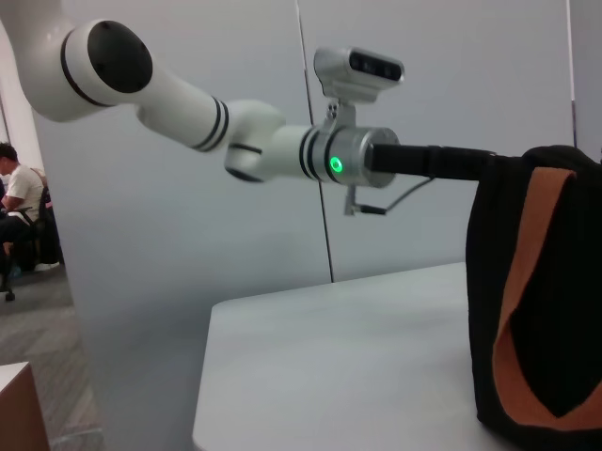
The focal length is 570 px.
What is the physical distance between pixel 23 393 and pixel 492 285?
1126 mm

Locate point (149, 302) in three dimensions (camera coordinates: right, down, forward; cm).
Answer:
(-24.5, 11.6, 88.2)

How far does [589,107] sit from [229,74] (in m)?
0.556

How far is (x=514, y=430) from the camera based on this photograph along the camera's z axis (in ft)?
1.306

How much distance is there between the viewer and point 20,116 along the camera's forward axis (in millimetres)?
3984

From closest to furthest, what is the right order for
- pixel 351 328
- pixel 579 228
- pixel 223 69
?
pixel 579 228, pixel 351 328, pixel 223 69

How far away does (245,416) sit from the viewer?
50.0 centimetres

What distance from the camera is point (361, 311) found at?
2.412ft

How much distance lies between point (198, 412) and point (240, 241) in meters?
0.390

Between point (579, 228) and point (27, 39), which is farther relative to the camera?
point (27, 39)

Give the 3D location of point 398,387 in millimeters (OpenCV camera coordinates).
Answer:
(82, 146, 520)

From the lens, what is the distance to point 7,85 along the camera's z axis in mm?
3938

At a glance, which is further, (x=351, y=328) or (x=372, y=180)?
(x=351, y=328)

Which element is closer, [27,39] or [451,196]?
[27,39]

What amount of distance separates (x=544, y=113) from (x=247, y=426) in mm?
687

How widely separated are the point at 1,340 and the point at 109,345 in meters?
2.299

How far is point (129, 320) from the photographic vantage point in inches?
34.80

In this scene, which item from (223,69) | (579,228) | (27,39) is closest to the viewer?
(579,228)

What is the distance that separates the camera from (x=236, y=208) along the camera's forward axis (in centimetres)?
87.3

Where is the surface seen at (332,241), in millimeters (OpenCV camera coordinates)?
(39, 24, 895)

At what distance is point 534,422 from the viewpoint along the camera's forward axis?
0.344 metres

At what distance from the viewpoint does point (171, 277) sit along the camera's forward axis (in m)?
0.879

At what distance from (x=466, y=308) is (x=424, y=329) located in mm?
80
